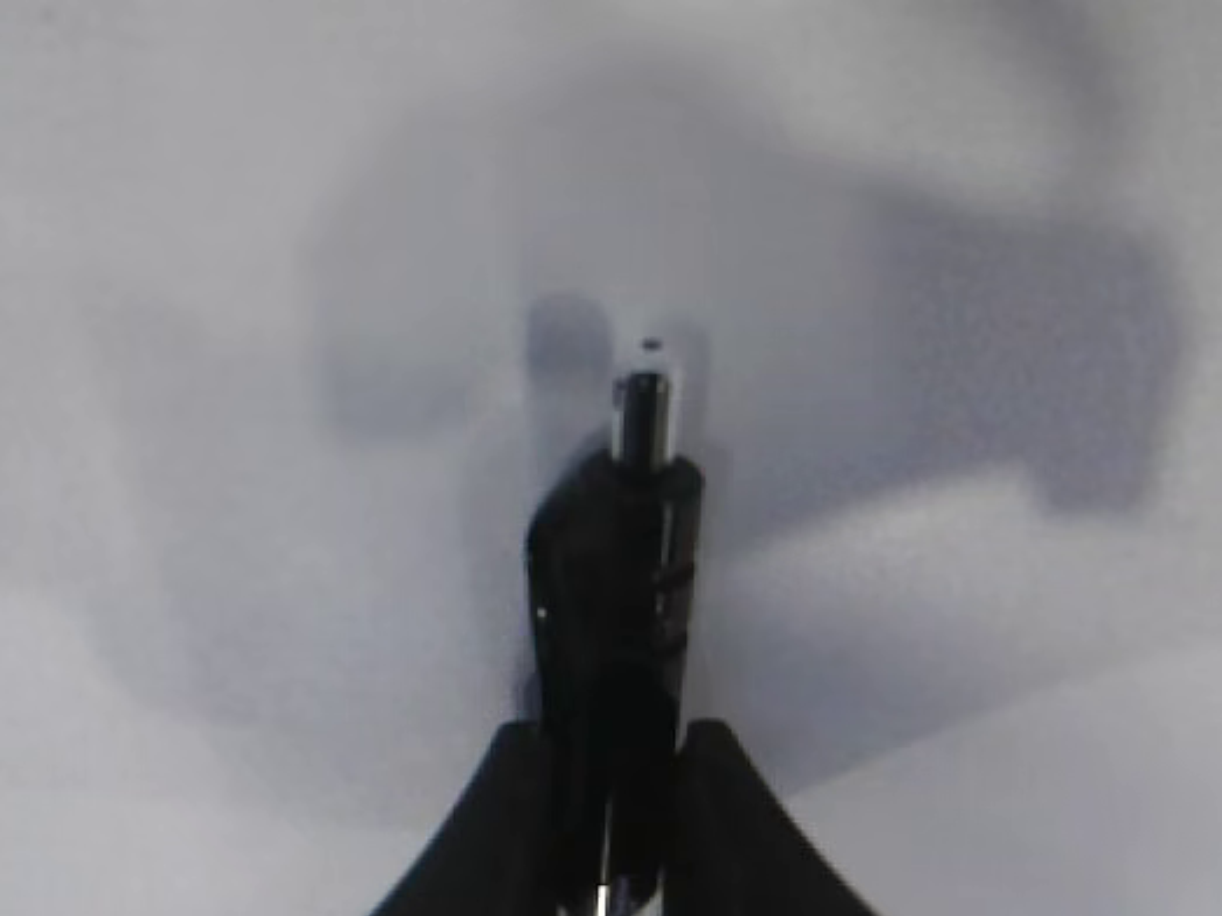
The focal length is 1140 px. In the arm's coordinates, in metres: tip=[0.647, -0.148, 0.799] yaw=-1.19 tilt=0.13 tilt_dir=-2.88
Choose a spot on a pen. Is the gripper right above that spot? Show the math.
Pen: pixel (620, 702)
Where the gripper would land: (605, 757)
Gap right in the image ≈ 0.001 m
Gap up in the image ≈ 0.014 m
Image right, in the arm's axes = (cos(yaw), sin(yaw)) = (cos(-1.19), sin(-1.19)) = (0.372, -0.928)
Image up, in the arm's axes = (-sin(yaw), cos(yaw)) = (0.928, 0.372)
Move = gap right × image right + gap up × image up = 0.001 × (0.372, -0.928) + 0.014 × (0.928, 0.372) = (0.013, 0.004) m
Goal = tip + move = (0.647, -0.148) + (0.013, 0.004) = (0.660, -0.144) m
Length of the move = √(0.013² + 0.004²) = 0.014 m
Lined up (within 0.02 m)? 0.014 < 0.02, so yes
